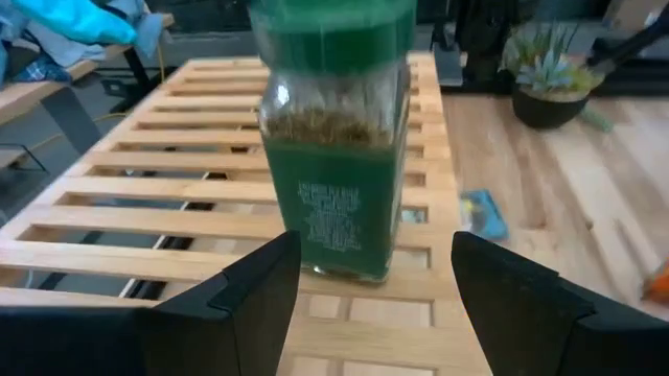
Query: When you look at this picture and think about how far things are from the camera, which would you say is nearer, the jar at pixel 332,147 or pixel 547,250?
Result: the jar at pixel 332,147
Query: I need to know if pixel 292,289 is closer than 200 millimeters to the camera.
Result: yes
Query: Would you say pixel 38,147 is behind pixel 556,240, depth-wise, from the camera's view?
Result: yes
